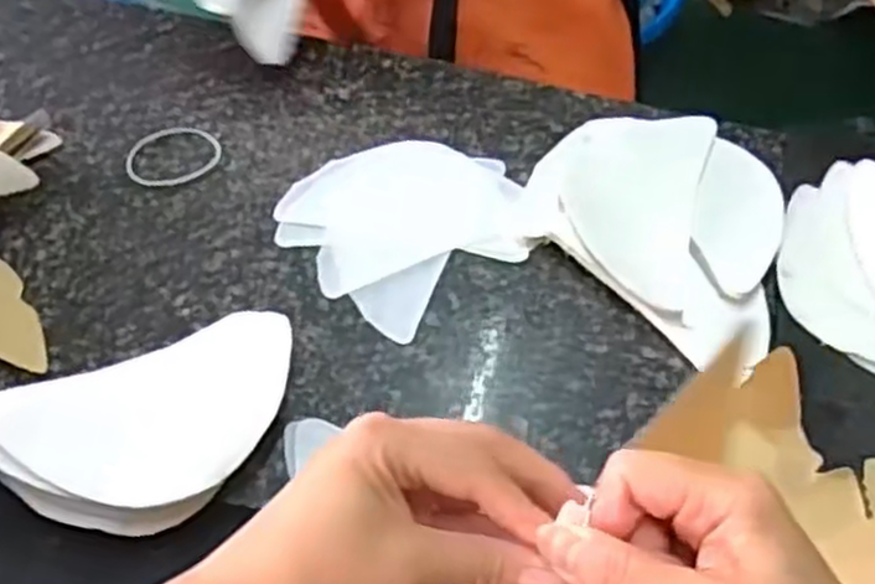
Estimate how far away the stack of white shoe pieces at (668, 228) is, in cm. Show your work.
Endpoints: (522, 228), (783, 228)
Physical span ≈ 15.7 cm
Span in pixels = 783 - 522 = 261 px
Focal length ≈ 910 px
Depth = focal length × physical span / span in pixels = 910 × 15.7 / 261 = 54.7 cm
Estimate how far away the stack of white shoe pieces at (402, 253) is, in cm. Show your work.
Endpoints: (321, 293), (503, 162)
Physical span ≈ 13.6 cm
Span in pixels = √((503 - 321)² + (293 - 162)²) = 224 px
Depth = focal length × physical span / span in pixels = 910 × 13.6 / 224 = 55.2 cm
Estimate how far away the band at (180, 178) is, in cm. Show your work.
Endpoints: (125, 171), (222, 146)
Physical span ≈ 6.3 cm
Span in pixels = √((222 - 125)² + (171 - 146)²) = 100 px
Depth = focal length × physical span / span in pixels = 910 × 6.3 / 100 = 57.3 cm
